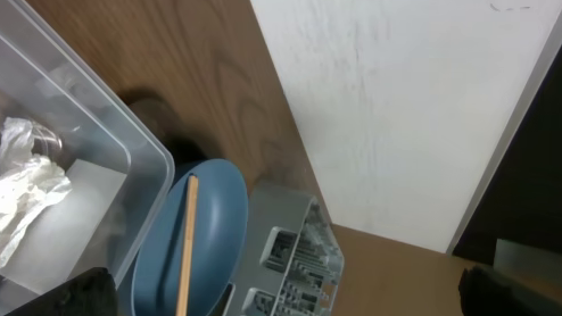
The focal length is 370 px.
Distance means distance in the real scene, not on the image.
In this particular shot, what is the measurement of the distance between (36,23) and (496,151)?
643 mm

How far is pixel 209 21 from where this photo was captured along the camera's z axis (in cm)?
42.2

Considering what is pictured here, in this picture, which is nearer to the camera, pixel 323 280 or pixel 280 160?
pixel 280 160

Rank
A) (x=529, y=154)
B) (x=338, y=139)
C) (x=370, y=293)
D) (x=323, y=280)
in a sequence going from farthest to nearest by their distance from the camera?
1. (x=370, y=293)
2. (x=323, y=280)
3. (x=338, y=139)
4. (x=529, y=154)

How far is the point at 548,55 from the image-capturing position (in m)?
0.417

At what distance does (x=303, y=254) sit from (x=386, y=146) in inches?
11.53

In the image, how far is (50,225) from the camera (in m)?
0.254

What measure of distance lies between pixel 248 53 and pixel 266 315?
36.9 cm

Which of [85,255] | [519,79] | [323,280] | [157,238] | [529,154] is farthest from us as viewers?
[323,280]

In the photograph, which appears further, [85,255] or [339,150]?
[339,150]

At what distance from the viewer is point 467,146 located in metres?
0.615

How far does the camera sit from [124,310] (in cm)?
33.4

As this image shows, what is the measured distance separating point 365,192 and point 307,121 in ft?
1.011

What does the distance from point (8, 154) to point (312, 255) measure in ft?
2.220

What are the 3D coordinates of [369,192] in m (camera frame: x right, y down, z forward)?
(0.220, 0.086, 0.919)

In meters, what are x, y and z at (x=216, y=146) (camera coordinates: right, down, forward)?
(-0.084, -0.016, 0.489)

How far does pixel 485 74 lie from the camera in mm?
471

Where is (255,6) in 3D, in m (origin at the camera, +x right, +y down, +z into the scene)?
(-0.035, -0.206, 0.499)

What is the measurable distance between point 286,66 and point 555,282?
968mm

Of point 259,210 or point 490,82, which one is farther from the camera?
point 259,210

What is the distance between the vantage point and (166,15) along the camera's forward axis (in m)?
0.360

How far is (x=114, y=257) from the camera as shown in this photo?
240mm

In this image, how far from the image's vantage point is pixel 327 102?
2.105ft
